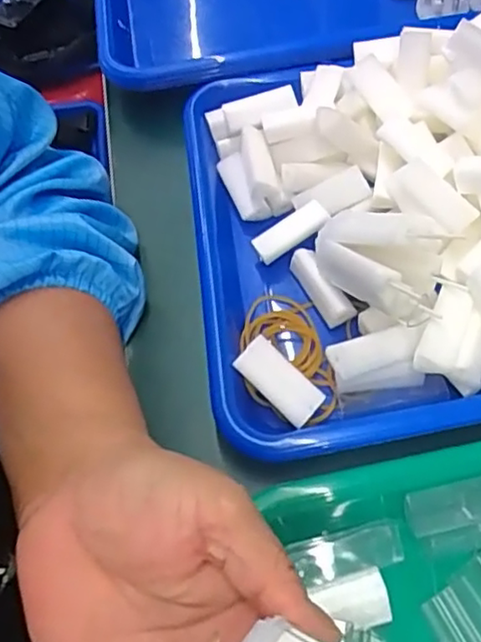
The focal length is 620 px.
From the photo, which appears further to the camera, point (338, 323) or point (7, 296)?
point (338, 323)

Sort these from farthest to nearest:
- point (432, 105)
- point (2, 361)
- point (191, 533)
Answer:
point (432, 105) → point (2, 361) → point (191, 533)

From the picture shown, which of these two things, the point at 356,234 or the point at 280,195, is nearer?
the point at 356,234

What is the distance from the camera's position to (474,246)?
32.1 centimetres

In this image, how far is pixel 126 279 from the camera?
33.9cm

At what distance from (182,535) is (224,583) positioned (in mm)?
25

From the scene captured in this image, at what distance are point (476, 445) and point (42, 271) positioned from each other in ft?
0.720

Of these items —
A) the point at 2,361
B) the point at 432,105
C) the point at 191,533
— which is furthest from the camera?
the point at 432,105

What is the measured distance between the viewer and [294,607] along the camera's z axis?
0.700ft

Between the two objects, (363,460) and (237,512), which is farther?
(363,460)

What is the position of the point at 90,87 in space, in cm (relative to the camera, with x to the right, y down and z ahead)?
(-22.7, -35.3, 91.5)

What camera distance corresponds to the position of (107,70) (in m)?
0.401

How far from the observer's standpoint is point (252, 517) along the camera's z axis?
8.84 inches

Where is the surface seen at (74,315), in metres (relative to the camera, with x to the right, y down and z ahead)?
(-0.076, -0.004, 0.300)

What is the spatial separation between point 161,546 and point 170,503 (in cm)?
1.3

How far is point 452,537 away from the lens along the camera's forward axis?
11.26 inches

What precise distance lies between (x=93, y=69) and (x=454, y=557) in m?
0.860

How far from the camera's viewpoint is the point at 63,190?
34.7 cm

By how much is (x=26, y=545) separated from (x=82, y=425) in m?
0.042

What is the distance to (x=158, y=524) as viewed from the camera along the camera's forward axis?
22.0 centimetres

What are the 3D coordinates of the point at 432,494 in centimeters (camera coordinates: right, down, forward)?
(8.6, 7.5, 28.7)

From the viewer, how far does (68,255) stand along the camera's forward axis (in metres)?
0.313

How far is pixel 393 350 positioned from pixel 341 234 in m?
0.064
